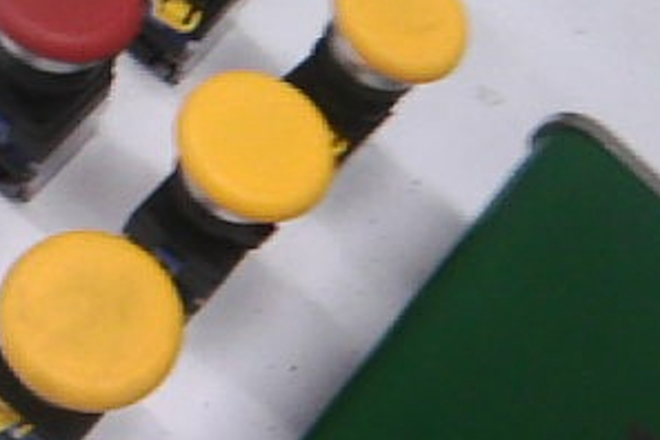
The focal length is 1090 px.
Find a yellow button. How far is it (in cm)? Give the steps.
Position in the image: (92, 310)
Edge pixels: (23, 256), (154, 386)
Span in pixels = √((154 − 23)² + (386 − 256)²) = 185 px
Physical span ≈ 3.7 cm
Depth = focal length × physical span ÷ span in pixels = 1090 × 3.7 ÷ 185 = 21.8 cm
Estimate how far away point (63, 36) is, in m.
0.24
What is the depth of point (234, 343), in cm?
31.0
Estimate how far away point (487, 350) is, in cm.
25.6
